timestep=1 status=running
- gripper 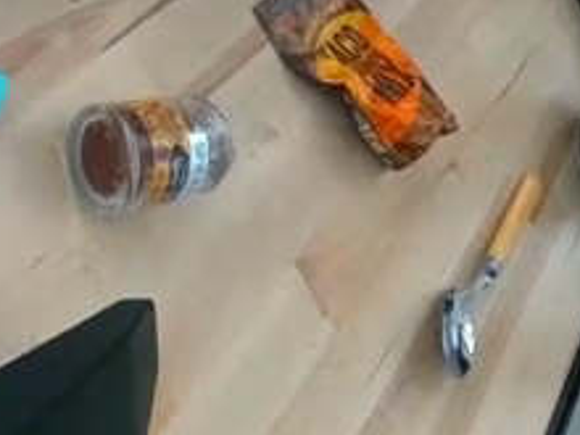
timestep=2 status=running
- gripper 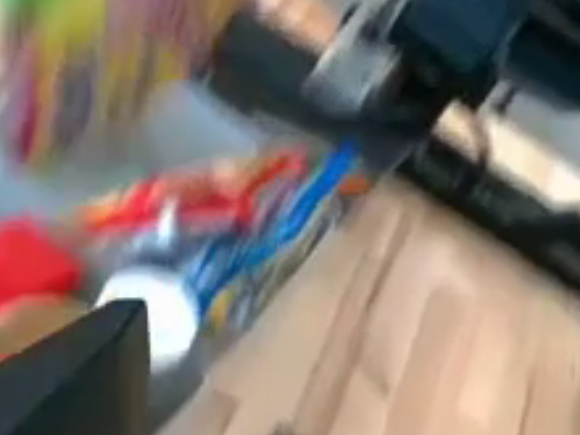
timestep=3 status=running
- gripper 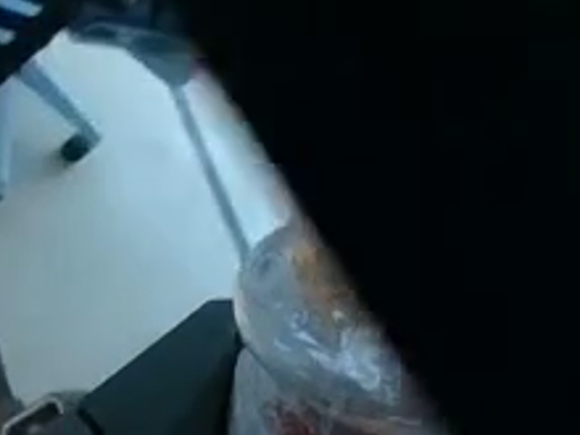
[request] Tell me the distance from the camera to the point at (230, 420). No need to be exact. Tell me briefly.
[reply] I'd say 0.09 m.
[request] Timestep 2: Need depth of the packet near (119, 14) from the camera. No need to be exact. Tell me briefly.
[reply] Close to 0.25 m.
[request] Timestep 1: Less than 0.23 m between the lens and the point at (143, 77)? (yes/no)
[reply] No
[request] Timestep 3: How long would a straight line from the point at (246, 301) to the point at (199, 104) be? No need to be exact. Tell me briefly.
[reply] Around 2.69 m.
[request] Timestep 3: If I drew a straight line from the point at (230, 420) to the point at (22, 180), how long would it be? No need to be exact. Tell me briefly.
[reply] About 1.88 m, straight-line.
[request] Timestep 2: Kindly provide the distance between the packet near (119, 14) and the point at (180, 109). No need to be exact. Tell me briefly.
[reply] About 0.29 m, straight-line.
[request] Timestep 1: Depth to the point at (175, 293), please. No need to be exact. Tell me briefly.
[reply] That's 0.36 m.
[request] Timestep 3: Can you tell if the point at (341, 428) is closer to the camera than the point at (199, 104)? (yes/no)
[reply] Yes
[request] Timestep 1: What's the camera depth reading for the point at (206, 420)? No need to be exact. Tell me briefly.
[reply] Close to 0.36 m.
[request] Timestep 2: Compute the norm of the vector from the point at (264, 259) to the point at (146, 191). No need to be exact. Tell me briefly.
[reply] Estimated: 0.07 m.
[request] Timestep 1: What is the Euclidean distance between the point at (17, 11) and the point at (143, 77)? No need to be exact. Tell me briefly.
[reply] Roughly 0.06 m.
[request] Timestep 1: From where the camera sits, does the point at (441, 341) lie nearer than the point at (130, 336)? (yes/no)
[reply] No
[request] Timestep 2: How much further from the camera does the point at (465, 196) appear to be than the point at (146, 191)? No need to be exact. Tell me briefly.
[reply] Estimated 0.26 m.
